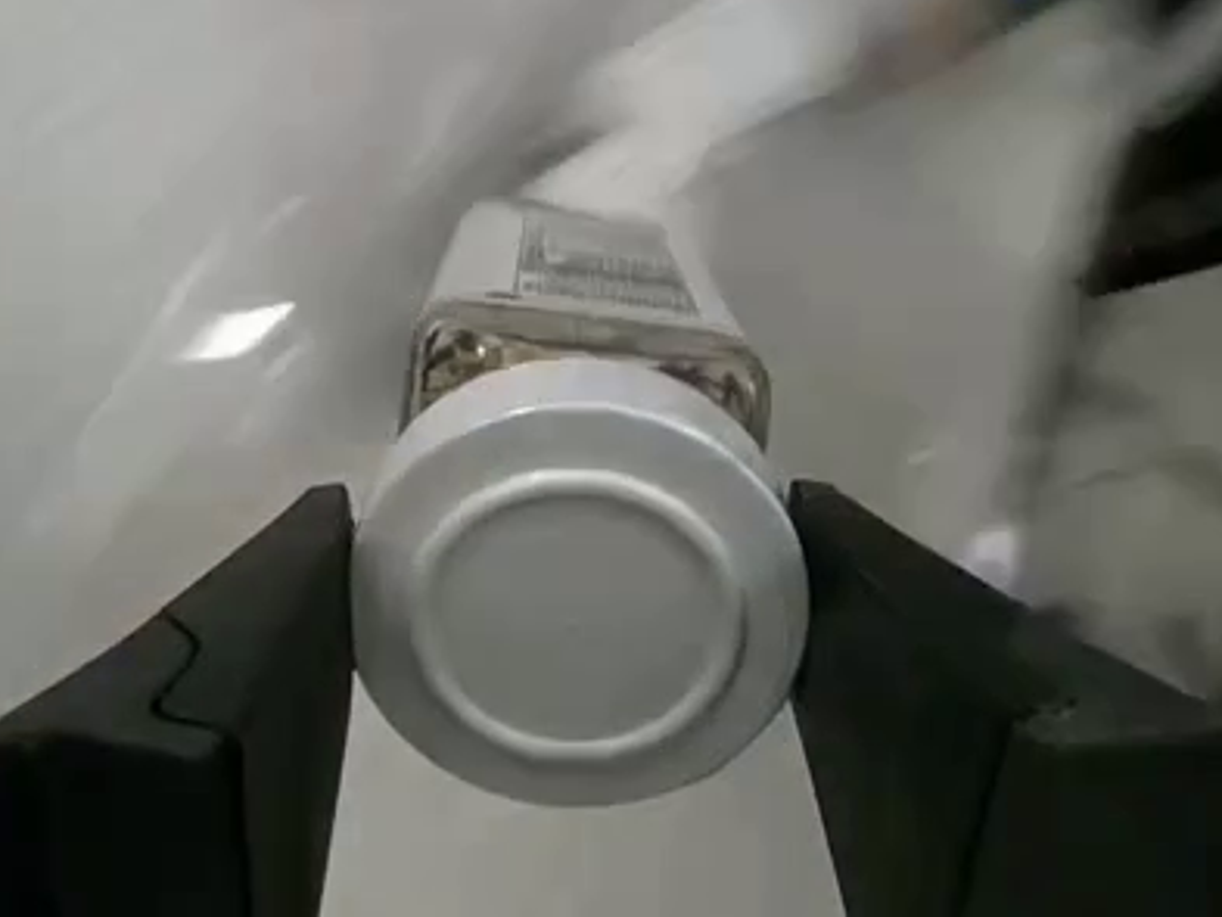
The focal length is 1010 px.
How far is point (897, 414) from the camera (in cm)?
46.1
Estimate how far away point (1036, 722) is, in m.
0.060
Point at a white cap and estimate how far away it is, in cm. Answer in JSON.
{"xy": [573, 561], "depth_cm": 9.3}
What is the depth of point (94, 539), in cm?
31.0
